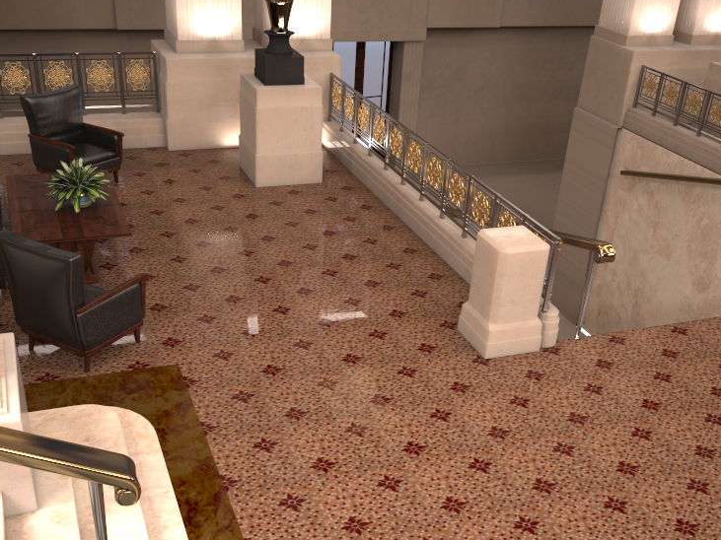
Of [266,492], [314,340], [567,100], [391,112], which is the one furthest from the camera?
[567,100]

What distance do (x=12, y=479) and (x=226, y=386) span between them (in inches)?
73.4

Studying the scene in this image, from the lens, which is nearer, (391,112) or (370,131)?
(370,131)

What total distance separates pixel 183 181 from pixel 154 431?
4.36 m

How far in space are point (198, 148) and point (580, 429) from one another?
6.08 metres

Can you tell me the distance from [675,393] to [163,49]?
672 centimetres

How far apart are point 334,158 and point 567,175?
4.49 metres

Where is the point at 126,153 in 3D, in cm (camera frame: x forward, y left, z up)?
(969, 253, 125)

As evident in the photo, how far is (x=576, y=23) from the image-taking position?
18.7 meters

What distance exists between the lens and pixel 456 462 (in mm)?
4943

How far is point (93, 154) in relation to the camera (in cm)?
852

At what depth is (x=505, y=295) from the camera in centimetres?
591

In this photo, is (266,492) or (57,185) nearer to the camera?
(266,492)

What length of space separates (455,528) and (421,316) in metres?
2.39

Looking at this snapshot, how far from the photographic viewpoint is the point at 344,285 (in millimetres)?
7014

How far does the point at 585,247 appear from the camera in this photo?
6.12 m

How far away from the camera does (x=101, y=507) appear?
3362 mm

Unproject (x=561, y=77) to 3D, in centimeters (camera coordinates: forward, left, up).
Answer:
(1982, -443, 420)

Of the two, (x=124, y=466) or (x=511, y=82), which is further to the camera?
(x=511, y=82)

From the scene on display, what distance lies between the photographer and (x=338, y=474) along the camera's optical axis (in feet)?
15.7

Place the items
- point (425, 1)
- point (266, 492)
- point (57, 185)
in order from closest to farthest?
point (266, 492) < point (57, 185) < point (425, 1)

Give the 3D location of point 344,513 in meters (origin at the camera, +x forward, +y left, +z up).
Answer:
(4.48, 0.08, -1.29)

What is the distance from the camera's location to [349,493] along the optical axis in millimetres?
4640
